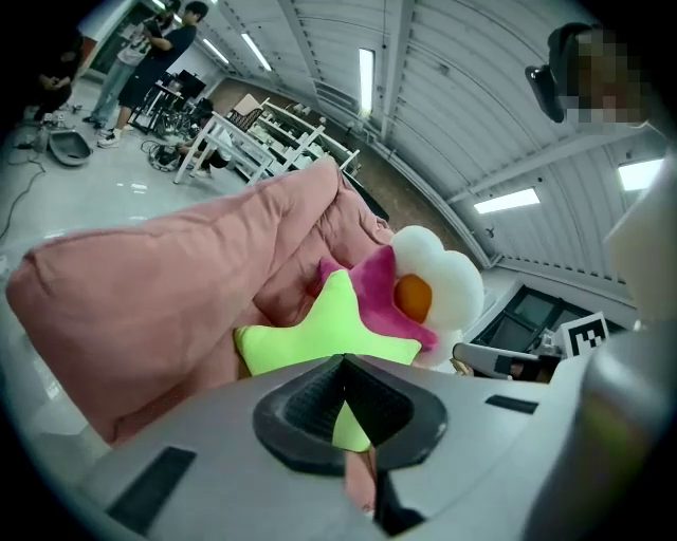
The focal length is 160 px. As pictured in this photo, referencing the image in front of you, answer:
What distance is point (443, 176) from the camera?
251.9cm

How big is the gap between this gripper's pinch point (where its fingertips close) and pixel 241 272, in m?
0.214

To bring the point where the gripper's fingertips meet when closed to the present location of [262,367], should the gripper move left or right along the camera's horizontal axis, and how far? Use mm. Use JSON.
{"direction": "left", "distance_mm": 124}

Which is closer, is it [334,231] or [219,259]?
[219,259]

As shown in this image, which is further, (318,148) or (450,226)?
(450,226)

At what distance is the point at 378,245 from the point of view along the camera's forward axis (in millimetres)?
542

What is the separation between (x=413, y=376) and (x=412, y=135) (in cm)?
355.3

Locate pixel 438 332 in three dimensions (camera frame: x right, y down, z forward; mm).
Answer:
(191, 117, 279)

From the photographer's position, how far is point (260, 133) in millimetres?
2657

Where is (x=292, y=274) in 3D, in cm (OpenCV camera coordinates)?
(-13.8, 0.2, 43.2)

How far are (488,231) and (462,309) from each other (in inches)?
121.04

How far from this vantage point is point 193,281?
0.146m

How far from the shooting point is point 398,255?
33.6 centimetres

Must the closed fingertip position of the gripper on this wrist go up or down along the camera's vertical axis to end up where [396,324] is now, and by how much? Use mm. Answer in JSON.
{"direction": "down", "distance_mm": 50}

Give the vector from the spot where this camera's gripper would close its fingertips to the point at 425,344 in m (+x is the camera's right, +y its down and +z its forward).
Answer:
(0.153, 0.085, 0.164)

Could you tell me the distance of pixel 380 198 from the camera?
324.8 cm

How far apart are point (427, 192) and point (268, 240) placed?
11.682ft

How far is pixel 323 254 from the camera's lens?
49.7cm

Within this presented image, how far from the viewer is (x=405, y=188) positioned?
3.127 meters

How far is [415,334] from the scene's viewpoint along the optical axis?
286 millimetres

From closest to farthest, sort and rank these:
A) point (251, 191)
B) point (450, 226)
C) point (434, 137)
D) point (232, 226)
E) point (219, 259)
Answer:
1. point (219, 259)
2. point (232, 226)
3. point (251, 191)
4. point (434, 137)
5. point (450, 226)

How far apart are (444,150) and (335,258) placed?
296.6cm

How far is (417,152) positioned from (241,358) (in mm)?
3772

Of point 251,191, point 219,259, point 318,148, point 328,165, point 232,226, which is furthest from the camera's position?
point 318,148

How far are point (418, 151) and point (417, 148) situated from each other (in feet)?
0.246

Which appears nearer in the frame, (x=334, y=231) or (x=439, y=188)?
(x=334, y=231)

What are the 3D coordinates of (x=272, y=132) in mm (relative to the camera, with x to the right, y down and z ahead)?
(-1661, -3363, 2883)
